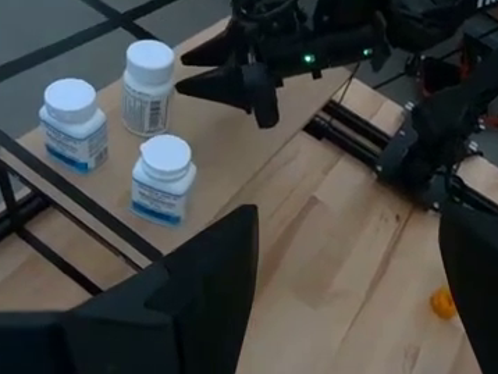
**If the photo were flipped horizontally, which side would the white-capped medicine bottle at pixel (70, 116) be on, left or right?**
right

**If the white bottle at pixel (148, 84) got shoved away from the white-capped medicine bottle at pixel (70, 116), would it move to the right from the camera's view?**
yes

